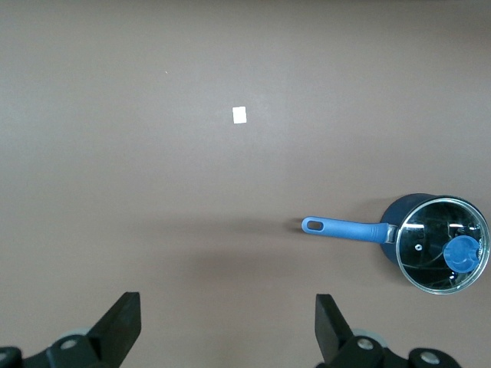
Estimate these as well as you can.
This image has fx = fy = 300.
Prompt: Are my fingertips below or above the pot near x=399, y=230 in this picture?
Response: Below

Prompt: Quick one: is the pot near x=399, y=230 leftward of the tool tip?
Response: No

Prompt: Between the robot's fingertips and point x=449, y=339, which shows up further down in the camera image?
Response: Point x=449, y=339

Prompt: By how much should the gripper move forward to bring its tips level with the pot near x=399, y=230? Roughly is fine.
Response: Approximately 35cm

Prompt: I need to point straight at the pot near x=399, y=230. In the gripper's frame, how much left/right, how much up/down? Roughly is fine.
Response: Right 27cm, then down 4cm

